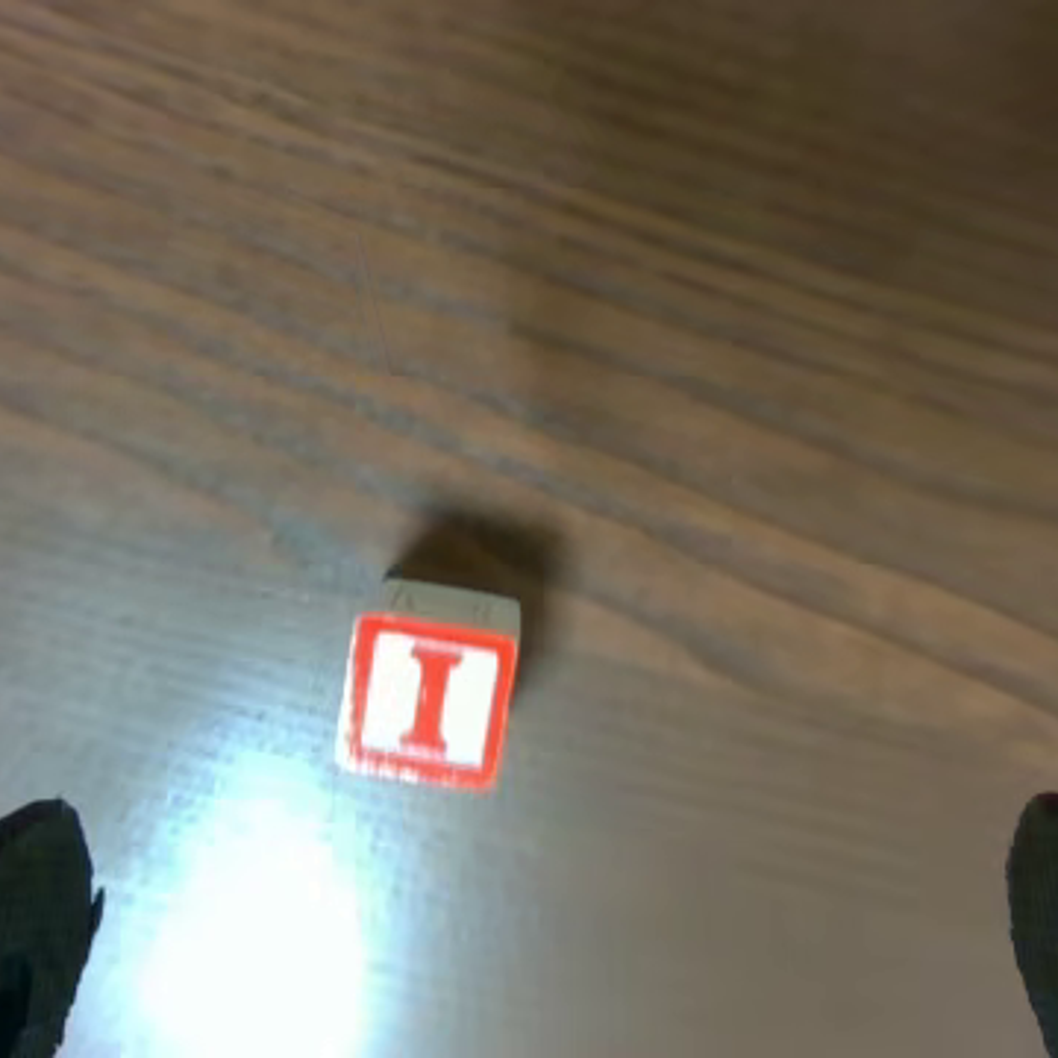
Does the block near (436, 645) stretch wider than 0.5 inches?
yes
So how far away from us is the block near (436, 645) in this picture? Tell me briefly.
6.8 inches from the camera.
